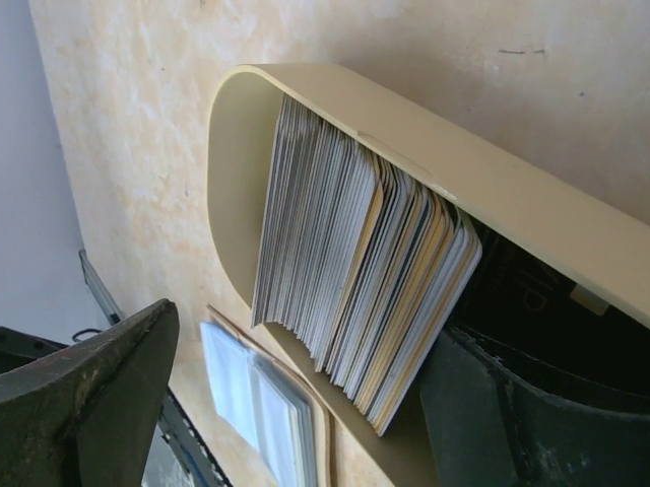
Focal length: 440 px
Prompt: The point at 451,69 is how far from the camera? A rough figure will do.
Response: I'd estimate 14 cm.

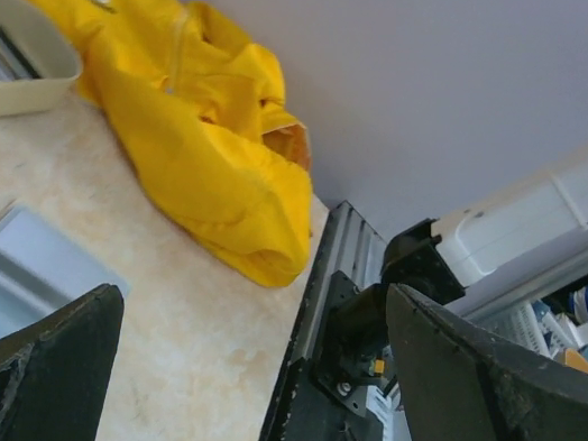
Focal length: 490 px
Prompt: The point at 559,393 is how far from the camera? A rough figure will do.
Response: I'd estimate 7 cm.

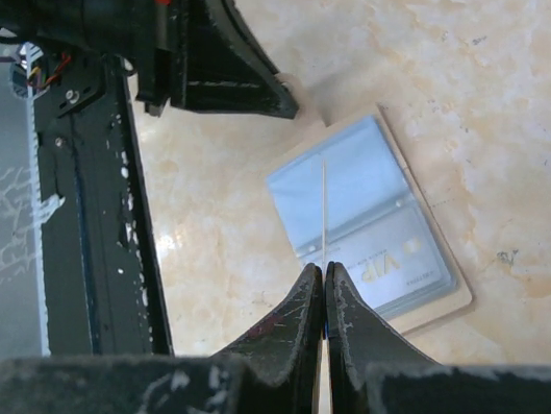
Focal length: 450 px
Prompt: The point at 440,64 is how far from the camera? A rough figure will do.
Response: I'd estimate 31 cm.

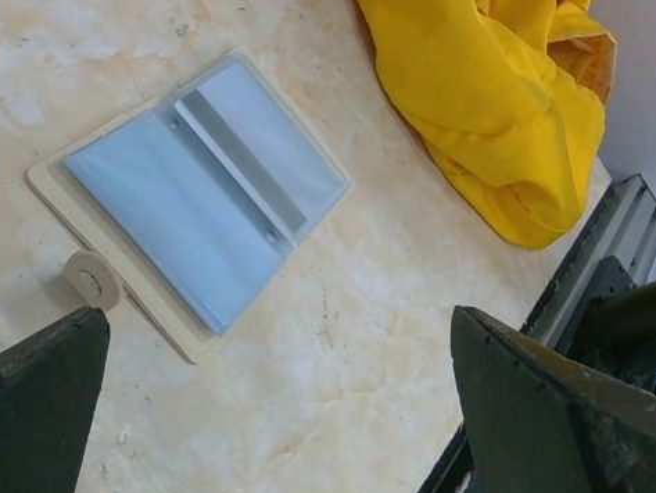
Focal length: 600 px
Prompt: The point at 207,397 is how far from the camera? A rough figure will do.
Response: I'd estimate 24 cm.

